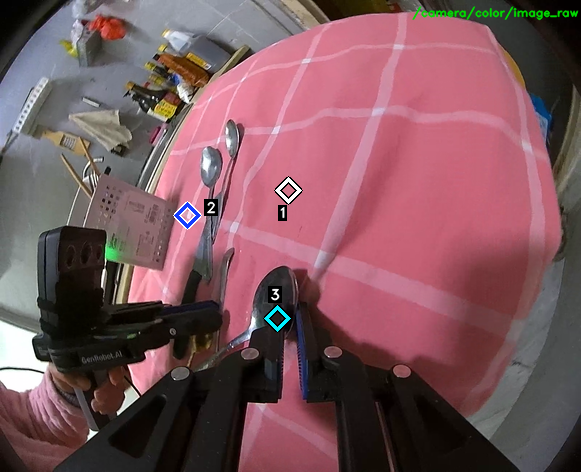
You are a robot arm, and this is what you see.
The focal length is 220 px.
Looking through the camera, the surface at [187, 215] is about 260 mm away.
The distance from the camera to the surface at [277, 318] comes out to 103 mm.
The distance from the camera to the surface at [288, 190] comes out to 150 mm.
